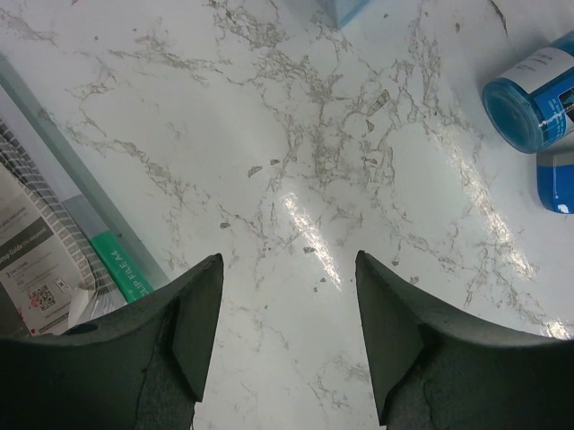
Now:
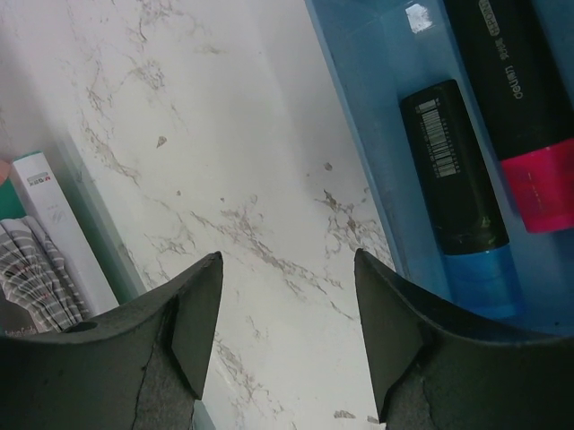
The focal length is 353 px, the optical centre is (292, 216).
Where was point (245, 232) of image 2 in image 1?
[156, 50]
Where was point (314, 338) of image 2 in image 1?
[221, 113]
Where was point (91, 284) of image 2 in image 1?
[20, 128]
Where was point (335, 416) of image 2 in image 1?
[249, 175]
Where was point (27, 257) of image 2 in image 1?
out of view
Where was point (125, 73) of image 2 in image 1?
out of view
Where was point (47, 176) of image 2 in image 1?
out of view
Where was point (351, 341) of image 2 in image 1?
[246, 103]
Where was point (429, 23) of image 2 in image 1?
out of view
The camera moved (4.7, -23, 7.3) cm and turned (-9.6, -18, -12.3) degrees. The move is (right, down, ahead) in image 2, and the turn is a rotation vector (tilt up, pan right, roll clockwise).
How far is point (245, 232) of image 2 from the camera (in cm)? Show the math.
Same point in image 1: (156, 50)
Lens distortion: small
Corrected for the turn = (156, 50) rotated by (9.6, 18, 12.3) degrees = (311, -32)
Shift in y = -32 - 232 = -264 px
Pixels from centre = -32 - 216 = -248 px
Depth = (focal length * move down - pixels from centre * move ahead) / shift = (353 * (-23) - (-248) * 7.3) / (-264) = (-8119 - (-1810.4)) / (-264) = -6308.6 / (-264) = 23.9 cm
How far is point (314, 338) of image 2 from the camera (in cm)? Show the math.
Same point in image 1: (221, 113)
Lens distortion: small
Corrected for the turn = (221, 113) rotated by (9.6, 18, 12.3) degrees = (363, 44)
Shift in y = 44 - 338 = -294 px
Pixels from centre = 44 - 216 = -172 px
Depth = (focal length * move down - pixels from centre * move ahead) / shift = (353 * (-23) - (-172) * 7.3) / (-294) = (-8119 - (-1255.6)) / (-294) = -6863.4 / (-294) = 23.3 cm
